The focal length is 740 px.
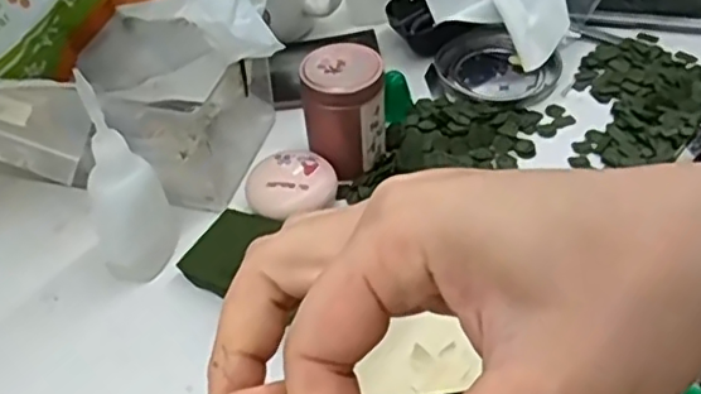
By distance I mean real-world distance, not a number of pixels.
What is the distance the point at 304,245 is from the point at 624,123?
0.302 metres

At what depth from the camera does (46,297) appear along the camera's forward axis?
376mm

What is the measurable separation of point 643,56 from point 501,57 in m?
0.092

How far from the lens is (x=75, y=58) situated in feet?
1.438

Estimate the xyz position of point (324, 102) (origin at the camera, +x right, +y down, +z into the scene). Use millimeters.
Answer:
(-14, -50, 392)

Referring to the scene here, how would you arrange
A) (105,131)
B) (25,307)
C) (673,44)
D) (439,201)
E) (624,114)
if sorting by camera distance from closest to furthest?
1. (439,201)
2. (105,131)
3. (25,307)
4. (624,114)
5. (673,44)

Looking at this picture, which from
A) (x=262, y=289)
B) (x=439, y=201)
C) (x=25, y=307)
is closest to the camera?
(x=439, y=201)

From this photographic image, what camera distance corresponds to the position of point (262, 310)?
0.197 metres

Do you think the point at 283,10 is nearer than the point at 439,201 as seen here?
No

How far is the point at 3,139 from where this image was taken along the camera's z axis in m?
0.372

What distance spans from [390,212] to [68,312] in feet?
0.842

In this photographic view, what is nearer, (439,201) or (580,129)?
(439,201)

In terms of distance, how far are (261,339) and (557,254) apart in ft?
0.275

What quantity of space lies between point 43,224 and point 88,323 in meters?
0.077

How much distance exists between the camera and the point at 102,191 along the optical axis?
34.8 centimetres

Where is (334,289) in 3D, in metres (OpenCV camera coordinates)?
(-0.004, 0.021, 0.170)

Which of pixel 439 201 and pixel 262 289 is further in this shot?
pixel 262 289

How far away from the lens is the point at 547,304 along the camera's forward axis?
154 mm

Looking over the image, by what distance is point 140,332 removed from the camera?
35.6 centimetres

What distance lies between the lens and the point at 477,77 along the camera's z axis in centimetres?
49.2

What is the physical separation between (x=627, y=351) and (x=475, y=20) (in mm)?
367

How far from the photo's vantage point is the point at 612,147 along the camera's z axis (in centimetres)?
42.7

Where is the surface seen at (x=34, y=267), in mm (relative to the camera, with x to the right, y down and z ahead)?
(-166, 37, 389)
